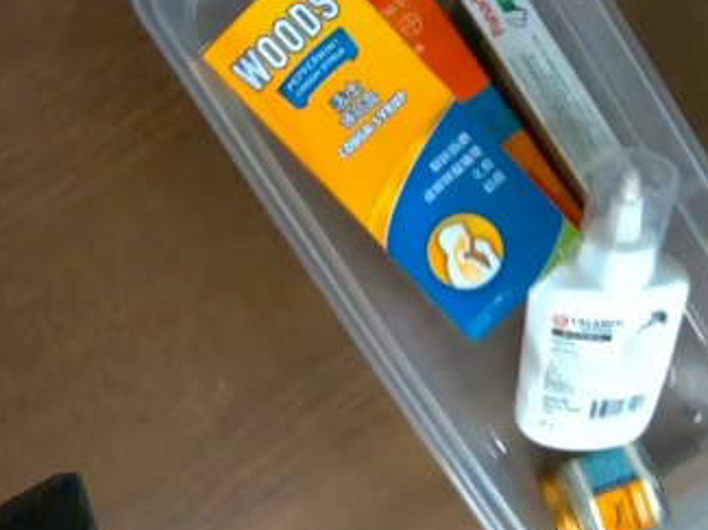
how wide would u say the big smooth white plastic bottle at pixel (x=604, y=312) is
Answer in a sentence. The width of the big smooth white plastic bottle at pixel (x=604, y=312) is 6.1 centimetres.
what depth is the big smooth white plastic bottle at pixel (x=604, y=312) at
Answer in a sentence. By my estimate, the big smooth white plastic bottle at pixel (x=604, y=312) is 26.9 centimetres from the camera.
